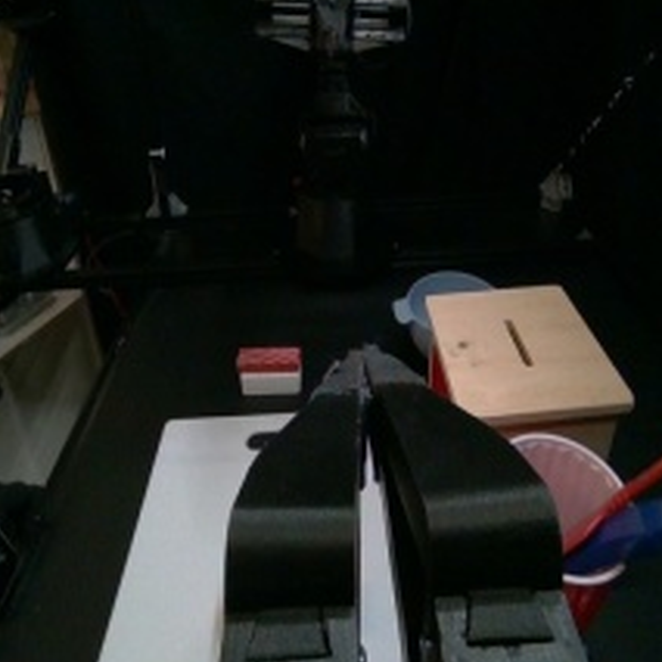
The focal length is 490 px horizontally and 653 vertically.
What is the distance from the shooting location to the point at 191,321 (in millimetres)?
668

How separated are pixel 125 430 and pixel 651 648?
0.51m

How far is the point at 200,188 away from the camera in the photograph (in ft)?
3.01

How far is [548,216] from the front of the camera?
878mm

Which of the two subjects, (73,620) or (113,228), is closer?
(73,620)

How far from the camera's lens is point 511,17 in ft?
2.66

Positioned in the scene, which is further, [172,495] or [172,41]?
[172,41]

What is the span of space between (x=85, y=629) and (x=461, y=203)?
77.5 cm

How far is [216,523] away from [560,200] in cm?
77.3

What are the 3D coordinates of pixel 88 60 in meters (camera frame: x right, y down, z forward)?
(-0.417, -0.349, 0.832)

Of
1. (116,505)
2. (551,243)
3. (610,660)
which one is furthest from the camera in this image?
(551,243)

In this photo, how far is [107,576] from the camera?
0.41 meters

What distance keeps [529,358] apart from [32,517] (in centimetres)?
46.7

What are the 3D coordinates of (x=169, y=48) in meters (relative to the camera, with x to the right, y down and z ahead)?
(-0.274, -0.359, 0.819)

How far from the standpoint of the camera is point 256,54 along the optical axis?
829 millimetres

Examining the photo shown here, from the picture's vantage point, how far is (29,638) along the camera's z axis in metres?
0.38

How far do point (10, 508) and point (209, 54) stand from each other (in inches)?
24.31

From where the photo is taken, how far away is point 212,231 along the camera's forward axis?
2.766 ft

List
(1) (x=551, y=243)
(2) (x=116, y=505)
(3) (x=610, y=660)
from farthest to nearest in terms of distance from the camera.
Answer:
1. (1) (x=551, y=243)
2. (2) (x=116, y=505)
3. (3) (x=610, y=660)

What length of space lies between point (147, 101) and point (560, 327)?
73.4 cm

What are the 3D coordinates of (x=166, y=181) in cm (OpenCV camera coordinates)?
(-30.4, -20.6, 89.8)

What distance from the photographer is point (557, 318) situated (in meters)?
0.47

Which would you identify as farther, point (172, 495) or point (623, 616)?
point (172, 495)
